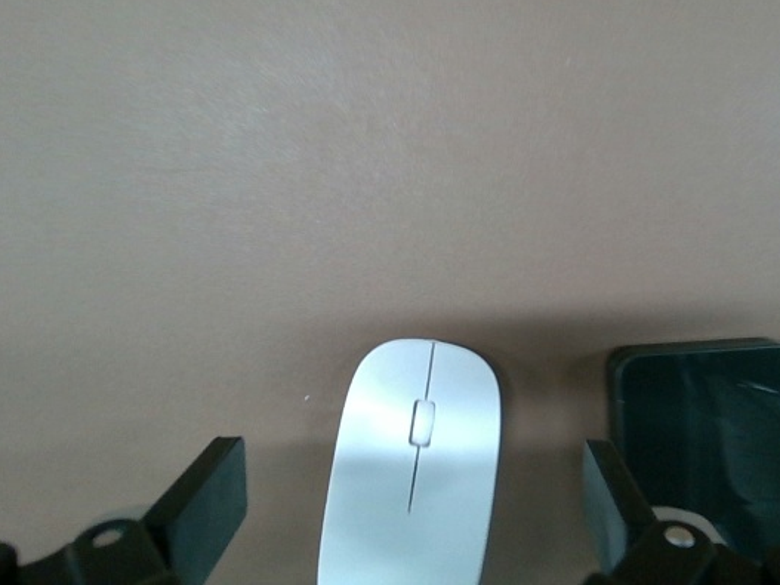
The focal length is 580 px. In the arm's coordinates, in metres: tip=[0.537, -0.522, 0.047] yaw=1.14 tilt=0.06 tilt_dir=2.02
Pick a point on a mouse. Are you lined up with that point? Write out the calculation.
Mouse: at (412, 482)
Spot straight below the gripper: (417, 412)
Error right in the image ~ -0.003 m
Error up in the image ~ -0.023 m
Image right, in the arm's axes = (cos(yaw), sin(yaw)) = (cos(1.14), sin(1.14)) = (0.418, 0.909)
Image up, in the arm's axes = (-sin(yaw), cos(yaw)) = (-0.909, 0.418)
Move = error right * image right + error up * image up = -0.003 * (0.418, 0.909) + (-0.023) * (-0.909, 0.418) = (0.020, -0.012) m
Goal = tip + move = (0.537, -0.522) + (0.020, -0.012) = (0.557, -0.534) m
Distance to move = sqrt(0.020**2 + (-0.012)**2) = 0.023 m
Lined up (within 0.02 m)? 0.023 >= 0.02, so no
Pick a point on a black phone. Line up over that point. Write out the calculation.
Black phone: at (708, 413)
Spot straight below the gripper: (417, 412)
Error right in the image ~ 0.105 m
Error up in the image ~ -0.007 m
Image right, in the arm's axes = (cos(yaw), sin(yaw)) = (cos(1.14), sin(1.14)) = (0.418, 0.909)
Image up, in the arm's axes = (-sin(yaw), cos(yaw)) = (-0.909, 0.418)
Move = error right * image right + error up * image up = 0.105 * (0.418, 0.909) + (-0.007) * (-0.909, 0.418) = (0.050, 0.093) m
Goal = tip + move = (0.537, -0.522) + (0.050, 0.093) = (0.587, -0.429) m
Distance to move = sqrt(0.050**2 + 0.093**2) = 0.106 m
Lined up to begin with (within 0.02 m)? 0.106 >= 0.02, so no
